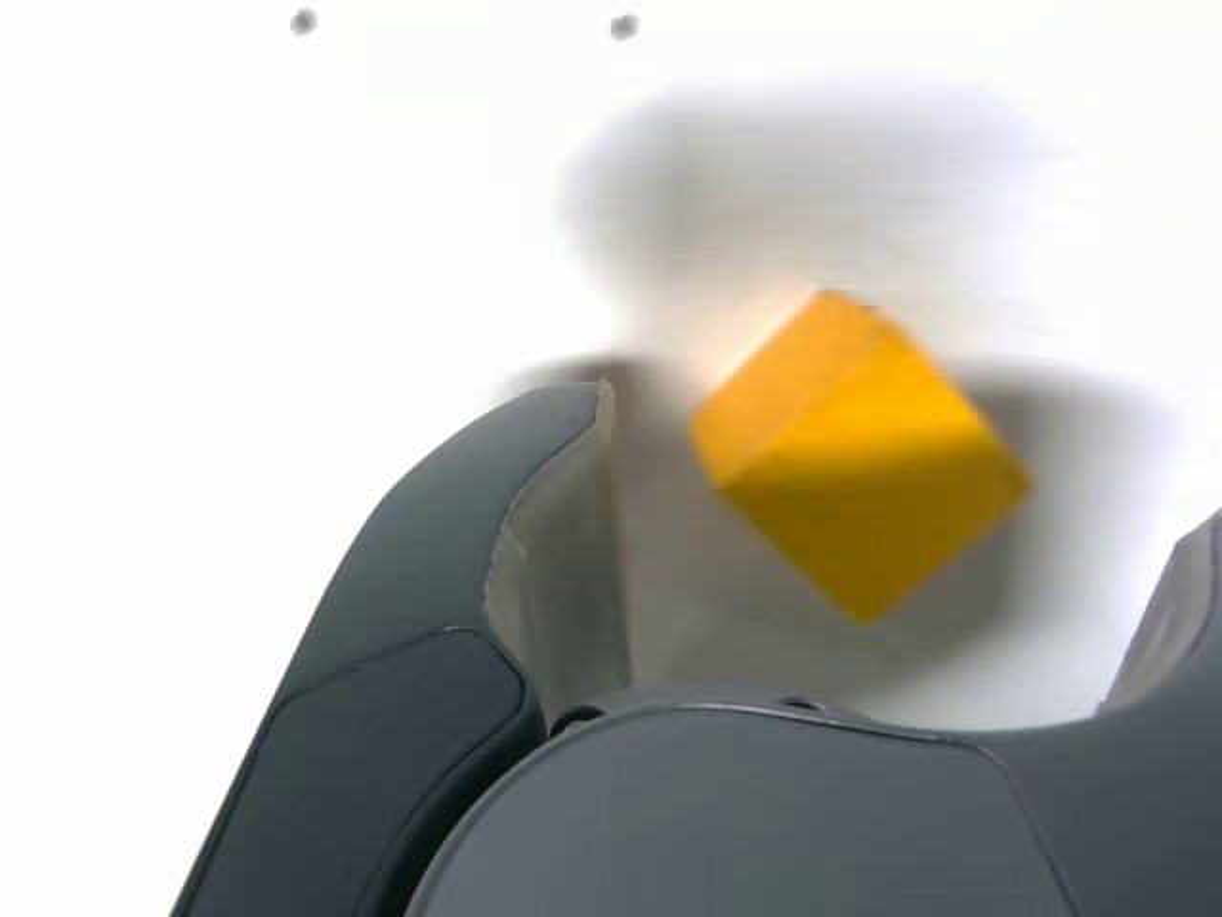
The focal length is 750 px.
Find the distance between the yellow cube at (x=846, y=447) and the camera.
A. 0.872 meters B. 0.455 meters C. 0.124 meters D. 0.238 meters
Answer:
C.
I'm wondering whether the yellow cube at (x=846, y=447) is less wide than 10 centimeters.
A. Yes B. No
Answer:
A.
